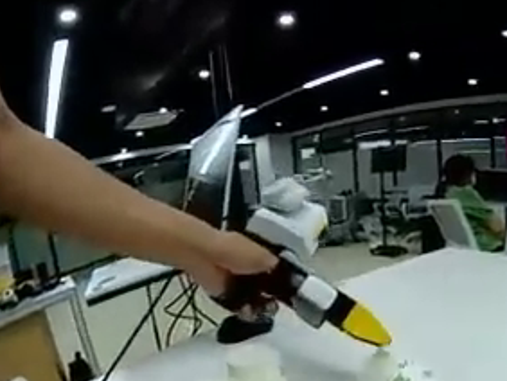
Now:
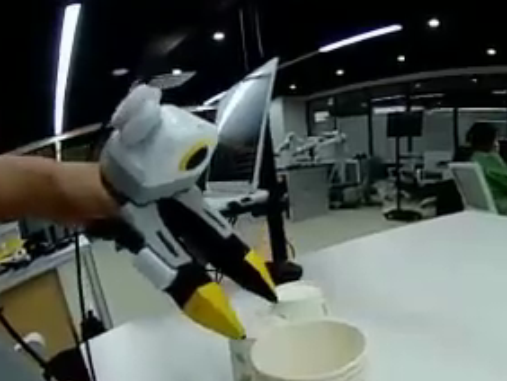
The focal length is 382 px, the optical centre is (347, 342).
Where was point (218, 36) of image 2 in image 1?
[203, 75]
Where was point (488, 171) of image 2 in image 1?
[465, 206]
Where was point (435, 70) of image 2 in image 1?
[418, 103]
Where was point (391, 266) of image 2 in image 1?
hidden
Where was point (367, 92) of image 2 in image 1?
[351, 127]
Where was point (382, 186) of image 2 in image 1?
[367, 221]
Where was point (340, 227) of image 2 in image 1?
[326, 266]
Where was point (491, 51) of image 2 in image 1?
[472, 80]
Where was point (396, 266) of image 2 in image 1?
hidden
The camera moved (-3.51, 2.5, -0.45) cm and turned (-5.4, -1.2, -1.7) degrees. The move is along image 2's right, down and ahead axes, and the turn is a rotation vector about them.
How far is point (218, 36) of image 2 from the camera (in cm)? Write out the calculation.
Same point in image 1: (203, 75)
Lens distortion: too large to triangulate
Depth ~ 327.1 cm
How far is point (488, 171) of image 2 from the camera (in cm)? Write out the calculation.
Same point in image 1: (465, 206)
Lens distortion: too large to triangulate
Depth ~ 189.9 cm
